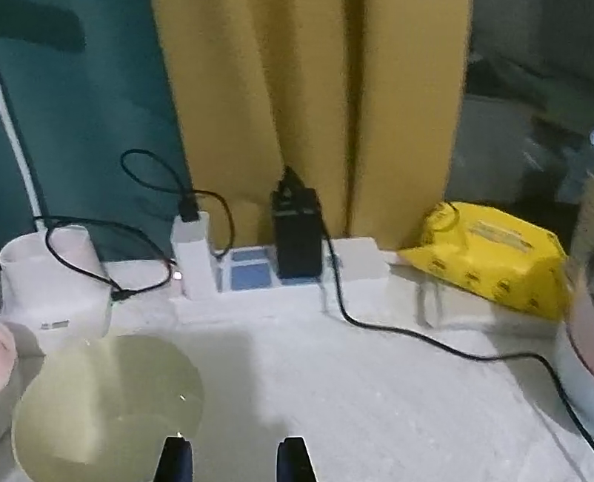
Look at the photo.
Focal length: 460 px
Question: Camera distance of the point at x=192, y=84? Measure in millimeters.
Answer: 342

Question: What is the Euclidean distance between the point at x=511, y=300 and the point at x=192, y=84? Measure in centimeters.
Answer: 30.5

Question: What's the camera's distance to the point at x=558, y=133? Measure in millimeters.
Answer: 622

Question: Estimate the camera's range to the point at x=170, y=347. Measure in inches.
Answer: 10.3

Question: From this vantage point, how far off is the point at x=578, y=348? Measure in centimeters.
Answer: 24.2

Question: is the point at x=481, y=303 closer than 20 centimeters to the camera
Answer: No.

